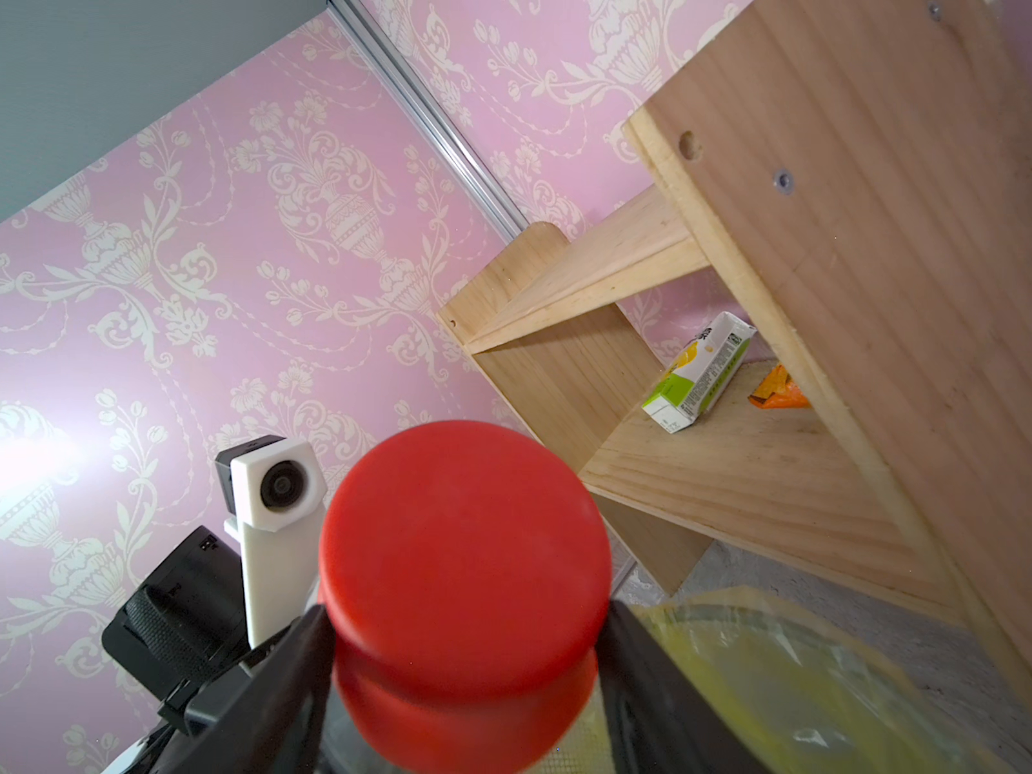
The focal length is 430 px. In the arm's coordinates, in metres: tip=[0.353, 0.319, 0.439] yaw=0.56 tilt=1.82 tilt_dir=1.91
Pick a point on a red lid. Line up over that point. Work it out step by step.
Red lid: pixel (464, 556)
Going straight down, the gripper lands at: (463, 627)
Gap right in the image ~ 0.013 m
Gap up in the image ~ -0.011 m (measured parallel to the ground, though from here the point appears above the landing spot)
Image right, in the arm's axes = (cos(yaw), sin(yaw)) = (cos(0.56), sin(0.56)) = (0.847, 0.531)
Image up, in the arm's axes = (-sin(yaw), cos(yaw)) = (-0.531, 0.847)
Move = gap right * image right + gap up * image up = 0.013 * (0.847, 0.531) + (-0.011) * (-0.531, 0.847) = (0.017, -0.002) m
New position = tip + move = (0.353, 0.319) + (0.017, -0.002) = (0.370, 0.317) m
Distance to move = sqrt(0.017**2 + (-0.002)**2) = 0.017 m
Already lined up (within 0.02 m)? 0.017 < 0.02, so yes
